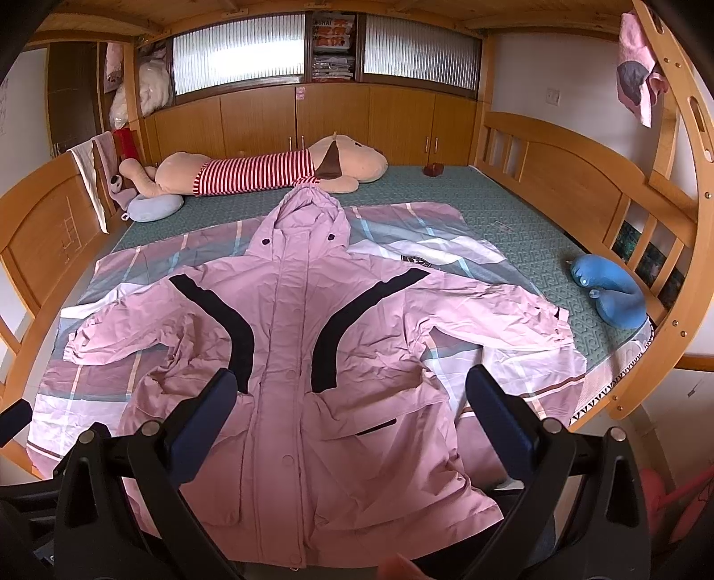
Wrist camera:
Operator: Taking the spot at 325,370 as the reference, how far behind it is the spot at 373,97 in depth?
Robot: My estimate is 74.0 cm.
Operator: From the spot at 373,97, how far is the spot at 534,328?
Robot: Somewhere around 132.7 cm.
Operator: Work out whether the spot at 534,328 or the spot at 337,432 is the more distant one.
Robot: The spot at 534,328, it's more distant.
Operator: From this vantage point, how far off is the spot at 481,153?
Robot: Looks like 140.5 cm.
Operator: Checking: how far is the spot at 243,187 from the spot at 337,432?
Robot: Looks like 106.7 cm.
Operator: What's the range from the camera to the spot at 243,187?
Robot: Roughly 105.3 cm from the viewpoint.
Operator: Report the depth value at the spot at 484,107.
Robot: Roughly 125.3 cm.
